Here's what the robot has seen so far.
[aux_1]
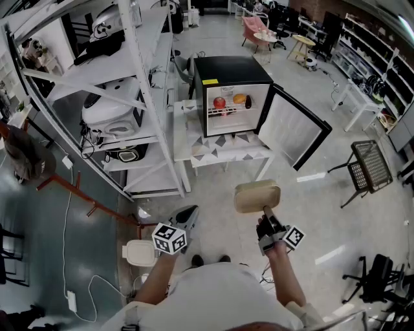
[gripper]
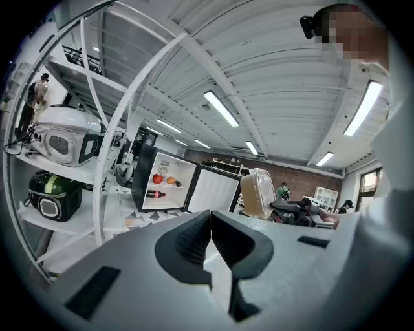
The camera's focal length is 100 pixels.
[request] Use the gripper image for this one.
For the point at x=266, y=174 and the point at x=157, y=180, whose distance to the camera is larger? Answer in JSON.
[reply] {"value": "point at x=157, y=180"}
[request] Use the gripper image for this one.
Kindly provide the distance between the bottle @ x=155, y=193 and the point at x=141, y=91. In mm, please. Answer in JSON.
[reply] {"value_mm": 1173}
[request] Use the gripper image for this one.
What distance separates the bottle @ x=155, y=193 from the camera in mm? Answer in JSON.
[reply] {"value_mm": 786}
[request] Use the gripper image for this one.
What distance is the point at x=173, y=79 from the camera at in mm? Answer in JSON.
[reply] {"value_mm": 1739}
